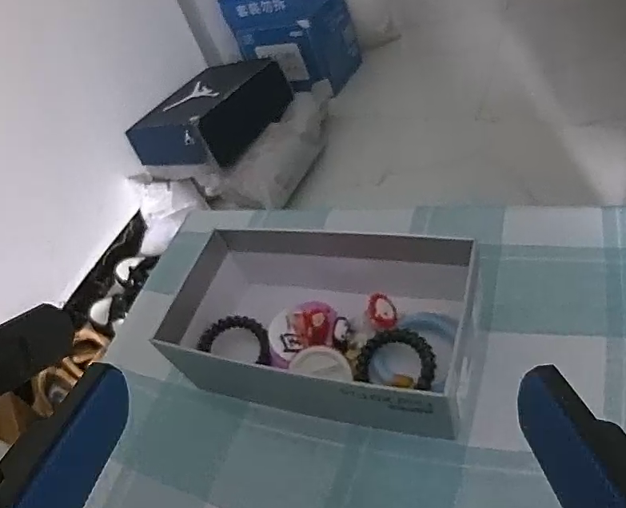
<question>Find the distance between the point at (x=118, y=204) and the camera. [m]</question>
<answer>1.136 metres</answer>
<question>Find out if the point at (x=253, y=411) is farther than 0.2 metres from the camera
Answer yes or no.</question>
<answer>yes</answer>
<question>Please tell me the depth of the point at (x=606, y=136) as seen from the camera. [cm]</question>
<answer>95.0 centimetres</answer>
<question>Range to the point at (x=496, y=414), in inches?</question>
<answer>10.0 inches</answer>
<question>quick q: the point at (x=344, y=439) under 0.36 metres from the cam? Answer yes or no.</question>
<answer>yes</answer>
